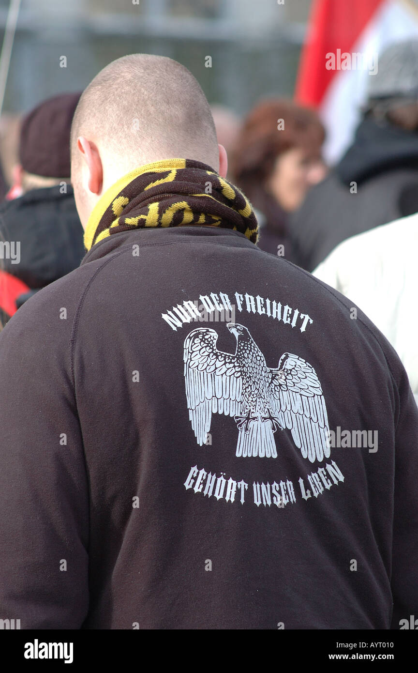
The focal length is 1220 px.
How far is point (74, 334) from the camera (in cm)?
134.8
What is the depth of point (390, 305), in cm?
178.0
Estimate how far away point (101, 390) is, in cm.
133.7
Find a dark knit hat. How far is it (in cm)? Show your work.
Pixel: (48, 136)
Edges: (39, 174), (60, 95)
Size in the image = √((60 - 39)² + (174 - 95)²) = 82 px
True size ≈ 13.9 cm
Depth = focal length · true size / size in the image = 1220 · 13.9 / 82 = 206.8 cm
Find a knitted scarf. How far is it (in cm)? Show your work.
Pixel: (170, 202)
Edges: (93, 208), (245, 198)
Size in the image = √((245 - 93)² + (208 - 198)²) = 152 px
True size ≈ 18.2 cm
Depth = focal length · true size / size in the image = 1220 · 18.2 / 152 = 146.1 cm
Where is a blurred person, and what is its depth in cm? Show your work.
Pixel: (278, 165)
Edges: (271, 252), (282, 99)
Size in the image = √((282 - 271)² + (252 - 99)²) = 153 px
True size ≈ 38.5 cm
Depth = focal length · true size / size in the image = 1220 · 38.5 / 153 = 307.0 cm
